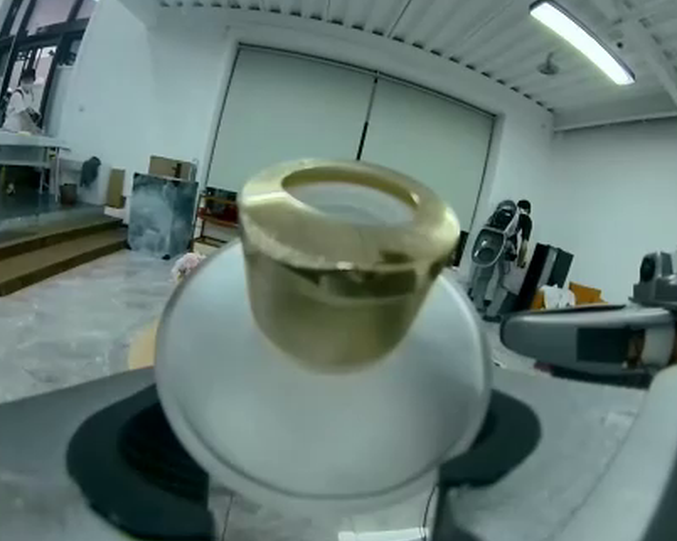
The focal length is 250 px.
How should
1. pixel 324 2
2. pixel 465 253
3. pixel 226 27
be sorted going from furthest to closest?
1. pixel 465 253
2. pixel 226 27
3. pixel 324 2

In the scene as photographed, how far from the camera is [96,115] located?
6.119 ft

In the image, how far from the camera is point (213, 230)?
252.6 centimetres

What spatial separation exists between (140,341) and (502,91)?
3839 millimetres

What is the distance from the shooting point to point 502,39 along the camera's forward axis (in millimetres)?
1547

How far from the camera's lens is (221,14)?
5.576 ft

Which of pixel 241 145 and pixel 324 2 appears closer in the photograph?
pixel 324 2

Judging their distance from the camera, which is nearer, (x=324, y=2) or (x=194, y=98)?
(x=324, y=2)

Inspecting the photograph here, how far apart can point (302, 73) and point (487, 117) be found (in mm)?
2326

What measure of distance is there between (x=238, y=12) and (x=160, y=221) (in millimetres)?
2411

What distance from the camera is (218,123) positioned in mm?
2301

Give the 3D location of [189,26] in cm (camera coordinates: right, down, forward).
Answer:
(-160.5, -267.9, 171.6)

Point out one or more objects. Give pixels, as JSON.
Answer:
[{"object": "container", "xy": [335, 316]}]

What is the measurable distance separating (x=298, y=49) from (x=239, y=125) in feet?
3.594

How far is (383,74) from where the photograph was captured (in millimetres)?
2348

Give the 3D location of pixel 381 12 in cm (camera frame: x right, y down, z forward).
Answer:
(48.3, -229.2, 160.6)

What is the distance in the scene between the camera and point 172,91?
197.3 cm

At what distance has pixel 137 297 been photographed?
1.401 meters
